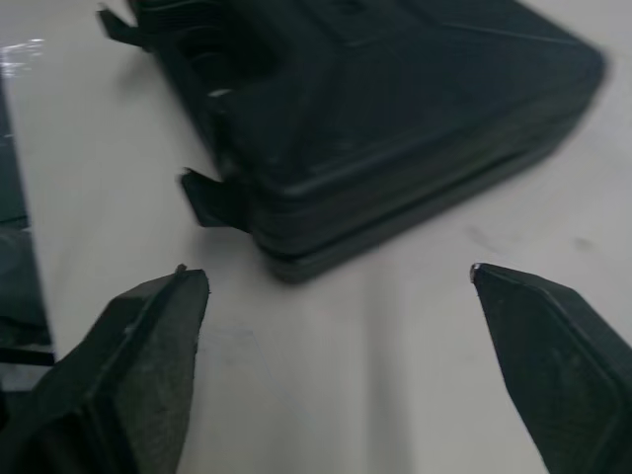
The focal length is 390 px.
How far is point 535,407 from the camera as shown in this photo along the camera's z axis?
7.2cm

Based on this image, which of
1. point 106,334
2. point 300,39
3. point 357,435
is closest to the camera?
point 106,334

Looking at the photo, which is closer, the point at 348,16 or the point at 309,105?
the point at 309,105

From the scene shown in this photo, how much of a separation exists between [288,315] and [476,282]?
0.092 metres

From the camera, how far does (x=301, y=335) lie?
0.164 m

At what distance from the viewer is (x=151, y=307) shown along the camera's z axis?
0.067 meters

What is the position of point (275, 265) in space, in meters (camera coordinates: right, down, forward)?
(-0.018, 0.012, 0.165)

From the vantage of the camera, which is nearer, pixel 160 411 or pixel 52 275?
pixel 160 411

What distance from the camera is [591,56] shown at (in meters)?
0.169

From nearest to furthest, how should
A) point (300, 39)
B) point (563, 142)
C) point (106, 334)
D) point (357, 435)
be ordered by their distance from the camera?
point (106, 334) < point (357, 435) < point (300, 39) < point (563, 142)

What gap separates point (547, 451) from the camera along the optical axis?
69 mm

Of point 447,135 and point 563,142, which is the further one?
point 563,142

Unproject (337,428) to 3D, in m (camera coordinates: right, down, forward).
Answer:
(0.008, 0.072, 0.144)

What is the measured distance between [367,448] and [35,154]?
24.0 centimetres

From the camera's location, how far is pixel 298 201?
0.435 feet

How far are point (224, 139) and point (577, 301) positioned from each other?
12.7 centimetres

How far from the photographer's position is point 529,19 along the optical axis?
7.11 inches

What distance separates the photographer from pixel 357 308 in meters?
0.169

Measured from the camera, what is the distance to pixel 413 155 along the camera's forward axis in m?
0.143

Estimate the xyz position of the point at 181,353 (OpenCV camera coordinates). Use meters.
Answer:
(-0.027, 0.023, 0.077)

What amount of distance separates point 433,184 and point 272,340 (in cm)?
9.4

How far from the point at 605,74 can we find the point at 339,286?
0.154m

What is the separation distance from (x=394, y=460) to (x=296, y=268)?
81mm
